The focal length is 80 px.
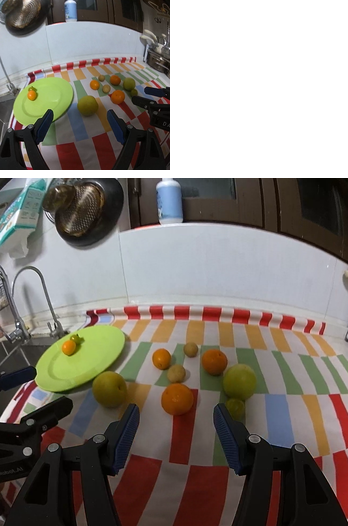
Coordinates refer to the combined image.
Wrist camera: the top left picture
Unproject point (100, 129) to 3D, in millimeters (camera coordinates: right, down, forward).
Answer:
(39, 101, 164)

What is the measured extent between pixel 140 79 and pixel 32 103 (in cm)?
46.7

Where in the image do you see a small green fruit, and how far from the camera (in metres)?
(32,89), 0.250 metres

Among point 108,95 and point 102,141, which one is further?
point 108,95

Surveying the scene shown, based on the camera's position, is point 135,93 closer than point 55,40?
Yes

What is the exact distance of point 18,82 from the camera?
34.0 cm

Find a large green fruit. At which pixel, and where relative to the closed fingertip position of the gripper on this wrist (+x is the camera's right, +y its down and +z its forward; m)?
(87, 105), offset (0.014, 0.005, 0.046)

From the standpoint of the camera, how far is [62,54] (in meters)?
0.375

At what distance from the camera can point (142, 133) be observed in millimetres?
56

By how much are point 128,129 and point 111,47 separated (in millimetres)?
470

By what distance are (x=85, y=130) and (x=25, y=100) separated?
9.05 inches

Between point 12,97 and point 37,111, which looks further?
point 12,97

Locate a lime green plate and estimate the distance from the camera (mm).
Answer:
(49, 99), 239 mm

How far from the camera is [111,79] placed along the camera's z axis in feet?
0.950

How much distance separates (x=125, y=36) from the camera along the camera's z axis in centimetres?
40.8

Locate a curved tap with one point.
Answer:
(3, 67)

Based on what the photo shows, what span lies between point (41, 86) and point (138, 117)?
35.9 cm

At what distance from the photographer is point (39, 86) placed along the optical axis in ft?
0.950

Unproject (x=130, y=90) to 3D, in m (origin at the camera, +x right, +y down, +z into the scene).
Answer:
(0.170, 0.021, 0.263)

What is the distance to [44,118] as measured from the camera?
8.1 centimetres

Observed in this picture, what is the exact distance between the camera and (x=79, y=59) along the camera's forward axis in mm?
413
